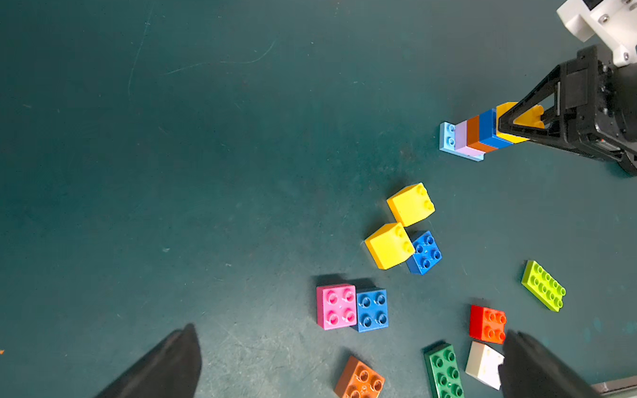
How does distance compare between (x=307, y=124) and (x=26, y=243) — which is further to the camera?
(x=307, y=124)

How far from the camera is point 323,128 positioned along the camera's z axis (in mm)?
316

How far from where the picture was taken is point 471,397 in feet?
1.102

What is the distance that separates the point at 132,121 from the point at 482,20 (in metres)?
0.438

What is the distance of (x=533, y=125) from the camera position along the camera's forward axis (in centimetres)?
27.5

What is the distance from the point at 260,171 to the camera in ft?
0.962

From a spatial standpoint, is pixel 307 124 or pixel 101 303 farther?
pixel 307 124

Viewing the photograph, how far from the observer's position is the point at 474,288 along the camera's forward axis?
0.354 metres

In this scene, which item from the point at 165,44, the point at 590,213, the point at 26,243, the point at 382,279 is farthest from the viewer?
the point at 590,213

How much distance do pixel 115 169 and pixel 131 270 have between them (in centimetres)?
7.3

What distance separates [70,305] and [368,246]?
23.1 cm

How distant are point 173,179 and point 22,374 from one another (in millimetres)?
146

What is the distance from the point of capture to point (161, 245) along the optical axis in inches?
10.43

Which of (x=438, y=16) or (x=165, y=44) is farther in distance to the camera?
(x=438, y=16)

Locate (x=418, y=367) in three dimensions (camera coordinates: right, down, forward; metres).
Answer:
(0.102, 0.156, 0.322)

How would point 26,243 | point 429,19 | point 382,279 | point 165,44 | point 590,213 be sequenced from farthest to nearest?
point 590,213 > point 429,19 > point 382,279 > point 165,44 > point 26,243

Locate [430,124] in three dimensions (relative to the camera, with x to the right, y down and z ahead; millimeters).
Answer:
(133, -83, 358)

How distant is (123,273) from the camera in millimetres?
256

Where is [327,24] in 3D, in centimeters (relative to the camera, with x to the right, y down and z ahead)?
(1.1, -17.5, 33.0)

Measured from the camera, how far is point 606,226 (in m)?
0.445

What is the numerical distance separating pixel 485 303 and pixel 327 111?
0.270 metres

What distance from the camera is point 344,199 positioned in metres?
0.315

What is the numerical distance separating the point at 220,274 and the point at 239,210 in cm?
5.1
